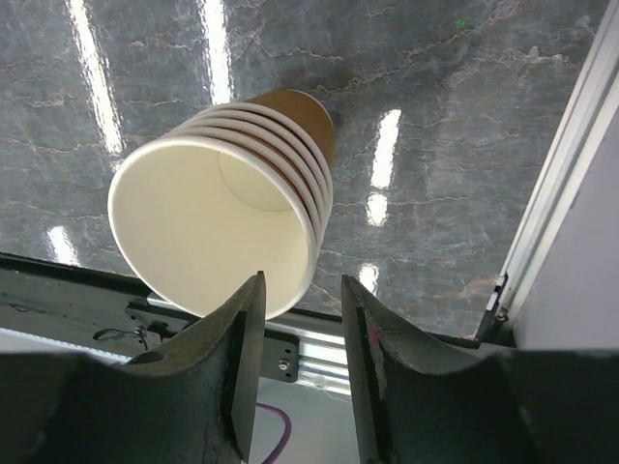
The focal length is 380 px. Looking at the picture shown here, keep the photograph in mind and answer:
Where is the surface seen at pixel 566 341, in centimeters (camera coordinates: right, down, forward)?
(18.8, 7.9, 27.2)

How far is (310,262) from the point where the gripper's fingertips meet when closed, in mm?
10

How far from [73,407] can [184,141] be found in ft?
0.360

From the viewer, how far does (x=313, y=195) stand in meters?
0.157

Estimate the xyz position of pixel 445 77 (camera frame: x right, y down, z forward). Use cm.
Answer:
(8.4, -9.5, 23.1)

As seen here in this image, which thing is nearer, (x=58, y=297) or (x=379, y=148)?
(x=379, y=148)

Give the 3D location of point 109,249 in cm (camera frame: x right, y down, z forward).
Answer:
(-20.2, 1.7, 38.4)

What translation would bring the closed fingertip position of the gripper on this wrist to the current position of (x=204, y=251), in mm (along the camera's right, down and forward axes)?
(-53, -11, 51)

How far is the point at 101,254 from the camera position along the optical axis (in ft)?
1.284

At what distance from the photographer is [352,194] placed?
289mm

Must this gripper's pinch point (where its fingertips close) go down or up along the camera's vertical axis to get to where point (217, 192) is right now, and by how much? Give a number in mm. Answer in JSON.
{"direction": "up", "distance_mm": 45}

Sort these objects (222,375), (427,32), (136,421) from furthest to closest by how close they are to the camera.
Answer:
(427,32) → (222,375) → (136,421)

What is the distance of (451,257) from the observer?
0.299 meters

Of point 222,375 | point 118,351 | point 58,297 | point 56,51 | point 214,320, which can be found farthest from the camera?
point 118,351

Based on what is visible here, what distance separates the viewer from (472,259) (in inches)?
11.63

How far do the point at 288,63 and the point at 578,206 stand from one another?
0.219 metres

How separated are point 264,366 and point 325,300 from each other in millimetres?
122

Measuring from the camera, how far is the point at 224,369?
0.077 metres

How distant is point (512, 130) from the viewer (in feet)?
0.783

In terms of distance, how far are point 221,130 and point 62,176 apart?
11.20 inches

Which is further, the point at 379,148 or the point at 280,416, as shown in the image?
the point at 280,416

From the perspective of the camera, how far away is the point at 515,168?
9.88 inches

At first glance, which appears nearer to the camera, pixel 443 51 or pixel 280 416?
pixel 443 51

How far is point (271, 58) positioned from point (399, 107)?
3.56 inches

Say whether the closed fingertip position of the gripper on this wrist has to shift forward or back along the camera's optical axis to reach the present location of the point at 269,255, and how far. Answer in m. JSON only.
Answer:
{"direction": "forward", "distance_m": 0.059}

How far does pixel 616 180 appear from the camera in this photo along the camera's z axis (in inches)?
8.73
